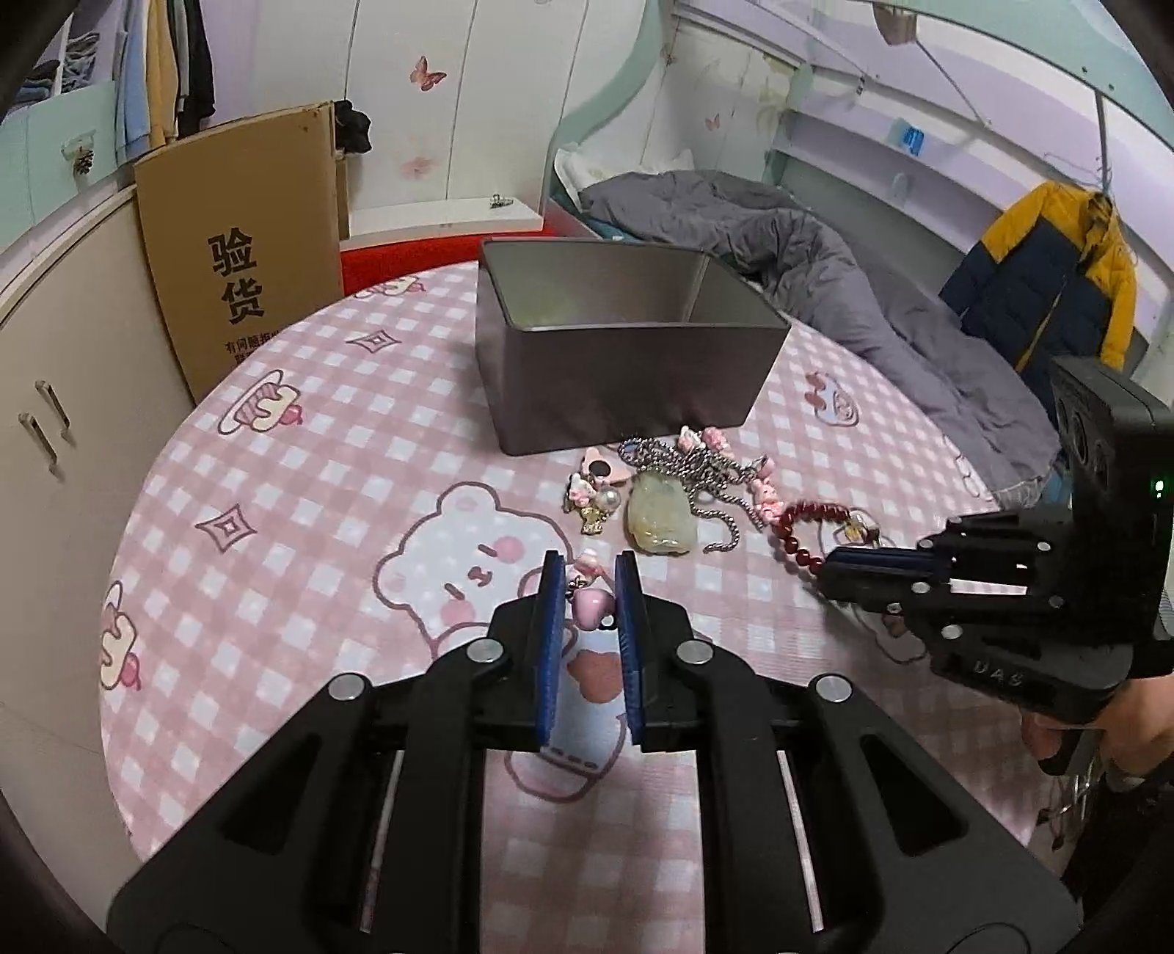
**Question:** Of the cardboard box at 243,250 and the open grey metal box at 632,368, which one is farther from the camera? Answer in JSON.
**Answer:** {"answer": "cardboard box"}

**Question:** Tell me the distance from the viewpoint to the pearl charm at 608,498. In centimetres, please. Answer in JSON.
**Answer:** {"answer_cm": 19}

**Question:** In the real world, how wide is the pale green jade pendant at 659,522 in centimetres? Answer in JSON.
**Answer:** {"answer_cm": 3}

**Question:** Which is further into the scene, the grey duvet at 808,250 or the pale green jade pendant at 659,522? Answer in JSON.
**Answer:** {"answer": "grey duvet"}

